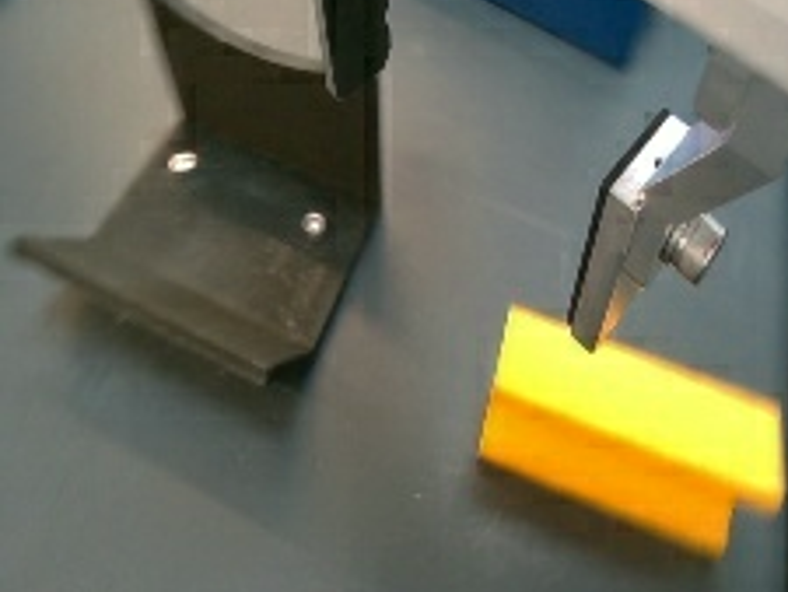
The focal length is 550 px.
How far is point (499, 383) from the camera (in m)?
0.191
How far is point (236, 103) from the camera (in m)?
0.273
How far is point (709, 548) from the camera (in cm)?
21.6
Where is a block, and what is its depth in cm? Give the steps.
Pixel: (670, 450)
Edges: (496, 387), (782, 493)
Size in pixels = sqrt((782 - 496)**2 + (493 - 387)**2) = 305 px
True size ~ 9.8 cm
Depth = focal length * true size / size in pixels = 550 * 9.8 / 305 = 17.7 cm
